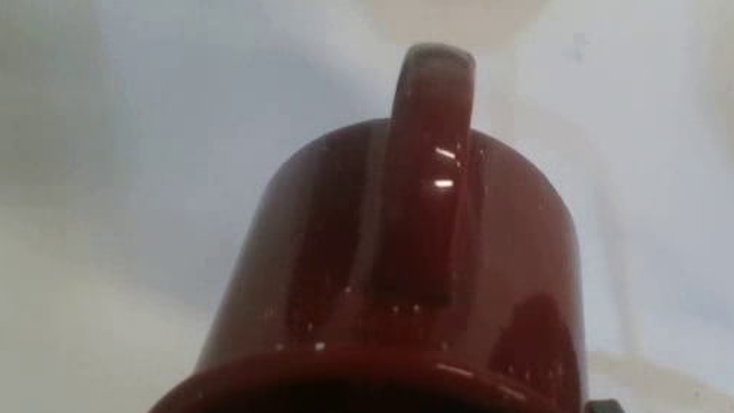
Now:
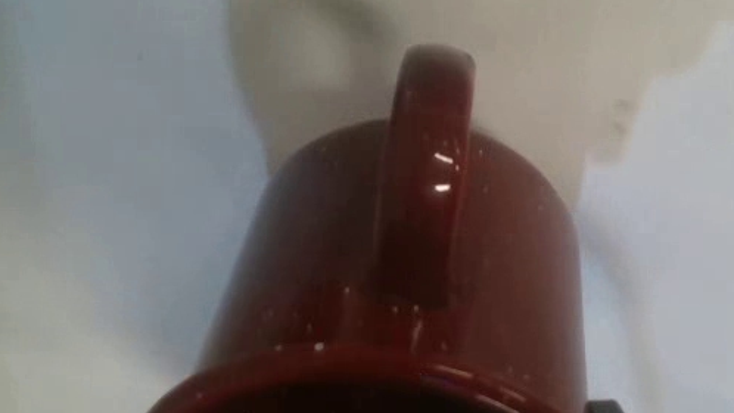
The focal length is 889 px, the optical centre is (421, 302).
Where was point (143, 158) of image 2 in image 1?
[225, 66]
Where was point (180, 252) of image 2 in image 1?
[247, 142]
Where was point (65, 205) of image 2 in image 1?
[164, 105]
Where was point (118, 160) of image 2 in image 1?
[206, 68]
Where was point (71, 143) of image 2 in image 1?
[173, 55]
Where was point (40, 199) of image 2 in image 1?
[146, 100]
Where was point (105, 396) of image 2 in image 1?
[182, 265]
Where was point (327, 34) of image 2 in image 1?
out of view
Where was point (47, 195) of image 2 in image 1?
[152, 96]
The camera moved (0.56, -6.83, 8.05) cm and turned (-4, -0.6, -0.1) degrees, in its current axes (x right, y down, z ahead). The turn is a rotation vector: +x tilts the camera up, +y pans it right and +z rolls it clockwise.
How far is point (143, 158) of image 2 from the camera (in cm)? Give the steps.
In image 1: (225, 66)
Lens distortion: small
With the camera's turn undone = (225, 66) rotated by (4, 0.6, 0.1) degrees = (231, -2)
Parallax in y = -2 - 158 = -160 px
Pixels from centre = -2 - 302 = -304 px
Depth = (focal length * move down - pixels from centre * move ahead) / parallax = (889 * (-6.83) - (-304) * 8.05) / (-160) = (-6071.87 - (-2447.2)) / (-160) = -3624.67 / (-160) = 22.7 cm
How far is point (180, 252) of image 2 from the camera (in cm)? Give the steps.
In image 1: (247, 142)
Lens distortion: small
With the camera's turn undone = (247, 142) rotated by (4, 0.6, 0.1) degrees = (254, 77)
Parallax in y = 77 - 252 = -175 px
Pixels from centre = 77 - 302 = -225 px
Depth = (focal length * move down - pixels from centre * move ahead) / parallax = (889 * (-6.83) - (-225) * 8.05) / (-175) = (-6071.87 - (-1811.25)) / (-175) = -4260.62 / (-175) = 24.3 cm
